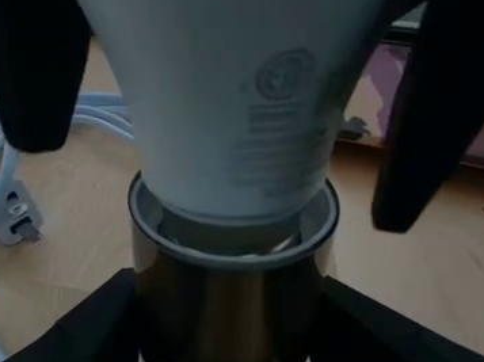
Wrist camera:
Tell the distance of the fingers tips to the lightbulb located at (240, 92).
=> around 0.066 m
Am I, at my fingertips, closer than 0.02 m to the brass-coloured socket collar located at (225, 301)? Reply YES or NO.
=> NO
